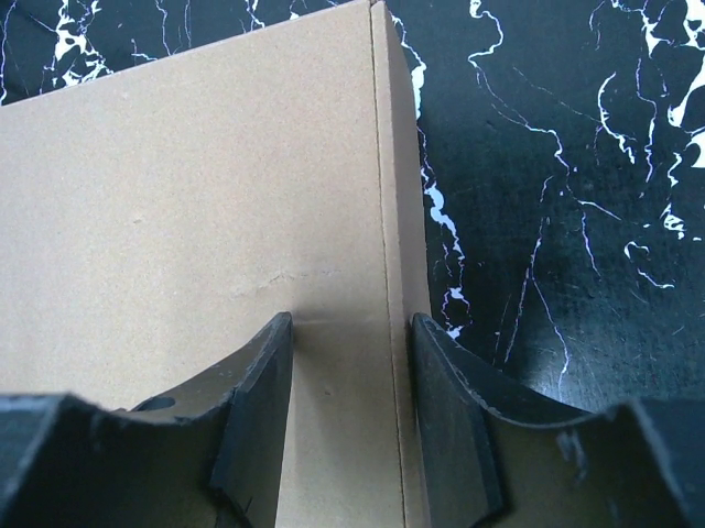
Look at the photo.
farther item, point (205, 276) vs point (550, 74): Point (550, 74).
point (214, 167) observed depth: 164 mm.
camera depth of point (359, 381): 140 mm.
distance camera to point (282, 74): 158 mm.
